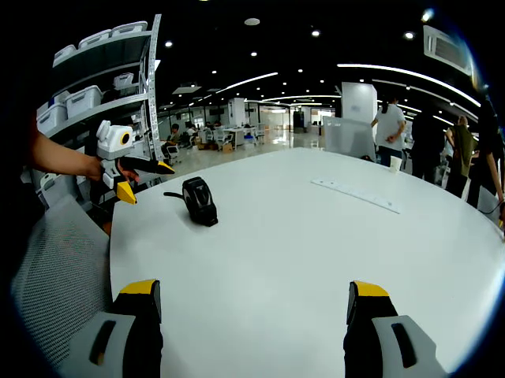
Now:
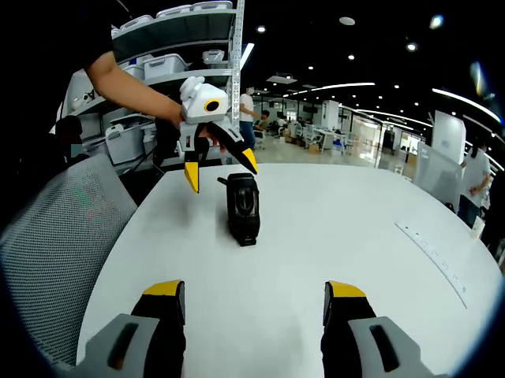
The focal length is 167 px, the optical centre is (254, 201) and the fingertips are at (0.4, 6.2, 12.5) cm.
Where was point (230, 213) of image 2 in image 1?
[191, 209]
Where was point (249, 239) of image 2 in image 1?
[213, 219]
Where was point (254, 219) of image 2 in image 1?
[211, 205]
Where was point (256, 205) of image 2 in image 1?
[209, 196]
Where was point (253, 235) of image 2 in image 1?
[214, 216]
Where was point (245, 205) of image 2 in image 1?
[204, 197]
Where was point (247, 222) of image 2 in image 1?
[207, 209]
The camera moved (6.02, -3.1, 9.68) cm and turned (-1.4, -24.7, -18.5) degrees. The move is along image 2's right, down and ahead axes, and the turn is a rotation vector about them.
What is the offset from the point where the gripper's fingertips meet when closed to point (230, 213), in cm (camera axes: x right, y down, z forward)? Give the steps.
In image 1: (191, 209)
Lens distortion: small
Without the rotation = (191, 209) rotated by (1.4, 24.7, 18.5) degrees = (266, 197)
Shift in x = 266 - 230 = 36 px
Pixels from centre = 266 - 254 = 12 px
Depth = (focal length * move right - pixels from centre * move ahead) / shift = (167 * 6.02 - 12 * 9.68) / 36 = (1005.34 - 116.16) / 36 = 889.18 / 36 = 24.7 cm
Right of the camera = (x - centre x) * depth / focal length = (230 - 254) * 24.7 / 167 = -3.5 cm
Down from the camera = (y - centre y) * depth / focal length = (213 - 201) * 24.7 / 167 = 1.8 cm
From the fingertips = (right, down, depth) - fingertips = (-3.5, 1.8, 24.7) - (0.4, 6.2, 12.5) = (-3.9, -4.4, 12.2) cm
Between the fingers? no
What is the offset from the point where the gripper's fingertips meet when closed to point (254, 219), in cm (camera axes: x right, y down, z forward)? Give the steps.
In image 1: (211, 205)
Lens distortion: small
Without the rotation = (211, 205) rotated by (1.4, 24.7, 18.5) degrees = (285, 199)
Shift in x = 285 - 254 = 31 px
Pixels from centre = 285 - 254 = 31 px
Depth = (focal length * move right - pixels from centre * move ahead) / shift = (167 * 6.02 - 31 * 9.68) / 31 = (1005.34 - 300.08) / 31 = 705.26 / 31 = 22.8 cm
Right of the camera = (x - centre x) * depth / focal length = (254 - 254) * 22.8 / 167 = 0.0 cm
Down from the camera = (y - centre y) * depth / focal length = (219 - 201) * 22.8 / 167 = 2.5 cm
From the fingertips = (right, down, depth) - fingertips = (0.0, 2.5, 22.8) - (0.4, 6.2, 12.5) = (-0.4, -3.7, 10.3) cm
Between the fingers? no
